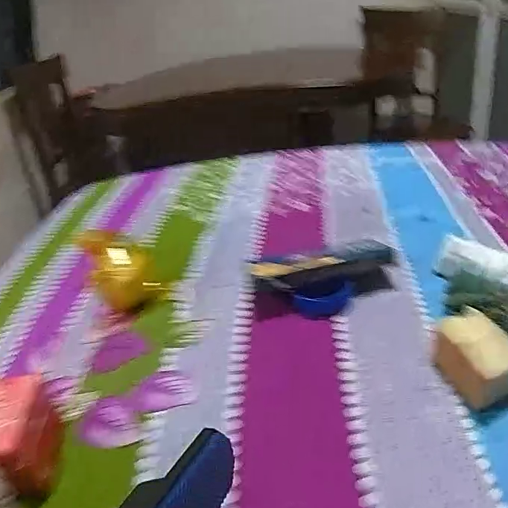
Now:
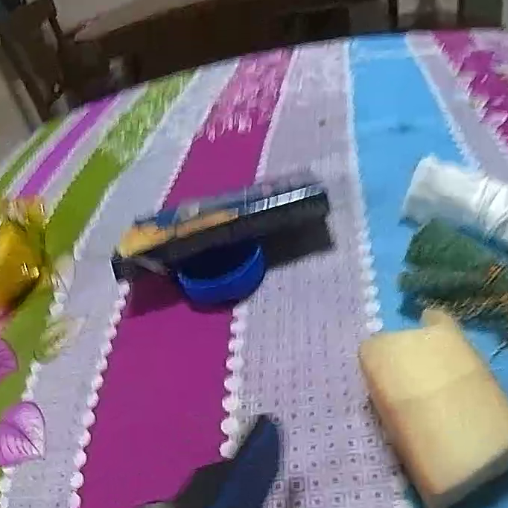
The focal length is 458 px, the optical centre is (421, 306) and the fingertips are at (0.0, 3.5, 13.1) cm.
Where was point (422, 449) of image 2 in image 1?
[473, 361]
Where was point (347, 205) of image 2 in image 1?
[397, 264]
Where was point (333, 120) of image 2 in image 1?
[372, 208]
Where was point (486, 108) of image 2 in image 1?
[479, 205]
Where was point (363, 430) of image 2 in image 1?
[434, 376]
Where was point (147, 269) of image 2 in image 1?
[277, 289]
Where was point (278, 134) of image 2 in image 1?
[333, 215]
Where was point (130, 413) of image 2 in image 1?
[272, 374]
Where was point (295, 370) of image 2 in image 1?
[386, 347]
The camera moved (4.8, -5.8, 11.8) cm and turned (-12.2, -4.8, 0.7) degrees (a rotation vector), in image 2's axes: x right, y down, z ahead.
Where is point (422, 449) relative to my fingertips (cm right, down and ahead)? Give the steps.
Match in image 1: (473, 361)
Lens distortion: small
Without the rotation = (473, 361) rotated by (12.2, 4.8, -0.7) degrees = (512, 262)
Parallax in y = 262 − 449 = -187 px
Pixels from centre = 262 − 306 = -44 px
Depth = (focal length × move down − pixels from centre × move ahead) ÷ parallax = (458 × (-5.8) − (-44) × 11.8) ÷ (-187) = (-2656.4 − (-519.2)) ÷ (-187) = -2137.2 ÷ (-187) = 11.4 cm
Right of the camera = (x − centre x) × depth ÷ focal length = (422 − 421) × 11.4 ÷ 458 = 0.0 cm
Down from the camera = (y − centre y) × depth ÷ focal length = (449 − 306) × 11.4 ÷ 458 = 3.6 cm
From the fingertips = (right, down, depth) − fingertips = (0.0, 3.6, 11.4) − (0.0, 3.5, 13.1) = (0.0, 0.1, -1.7) cm
Is that point where the fingertips would close? yes
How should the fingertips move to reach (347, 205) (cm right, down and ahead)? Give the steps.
Match in image 1: (397, 264)
Lens distortion: small
Without the rotation = (397, 264) rotated by (12.2, 4.8, -0.7) degrees = (434, 162)
Parallax in x = 434 − 347 = 87 px
Pixels from centre = 434 − 421 = 13 px
Depth = (focal length × move right − pixels from centre × move ahead) ÷ parallax = (458 × 4.8 − 13 × 11.8) ÷ 87 = (2198.4 − 153.4) ÷ 87 = 2045 ÷ 87 = 23.5 cm
Right of the camera = (x − centre x) × depth ÷ focal length = (347 − 421) × 23.5 ÷ 458 = -3.8 cm
Down from the camera = (y − centre y) × depth ÷ focal length = (205 − 306) × 23.5 ÷ 458 = -5.2 cm
From the fingertips = (right, down, depth) − fingertips = (-3.8, -5.2, 23.5) − (0.0, 3.5, 13.1) = (-3.8, -8.7, 10.4) cm
Is that point where the fingertips would close? no
